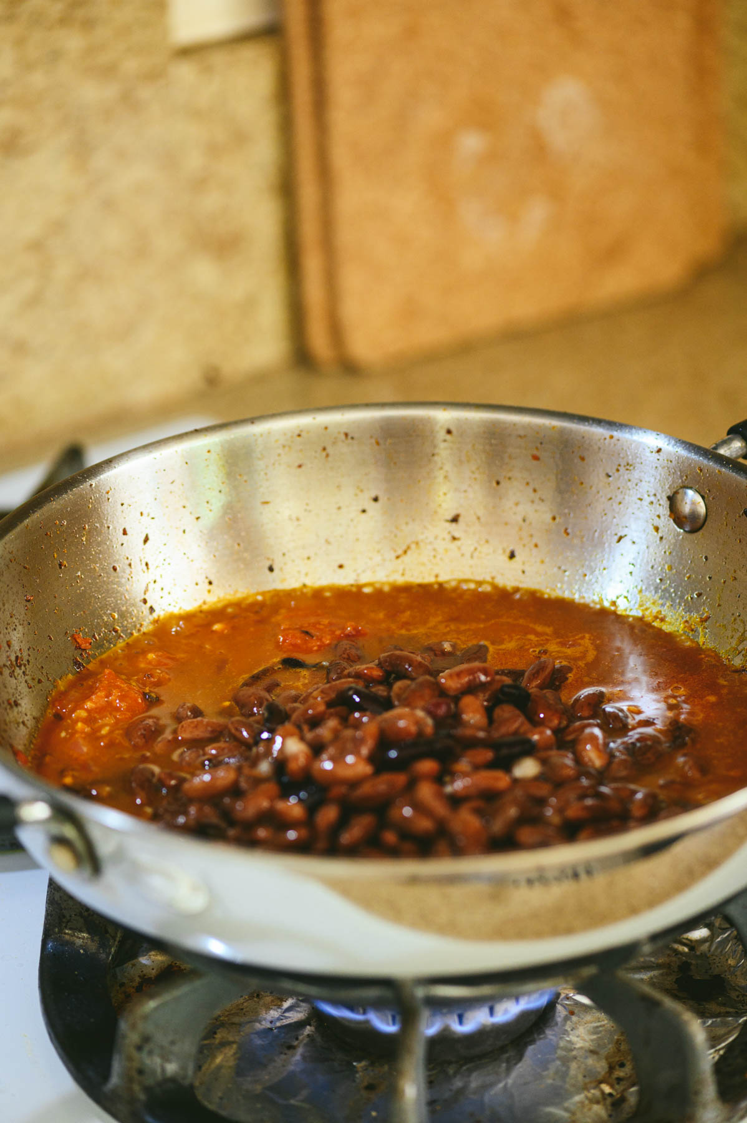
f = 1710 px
the depth at the gas stove burner at (442, 1025)? Answer: around 594mm
Quick one: depth of the blue gas flame? Answer: around 593mm
between the spot at pixel (461, 629) and the spot at pixel (396, 880) which is further from camera Answer: the spot at pixel (461, 629)
Please report the distance between the lens and the spot at pixel (731, 620). Answer: around 725mm
Depth estimate for the spot at pixel (394, 607), please. Answer: around 784mm
Could you tell me how far apart the blue gas flame at (444, 1017) and the gas stove burner at (442, 1025) really are? Answer: around 4mm
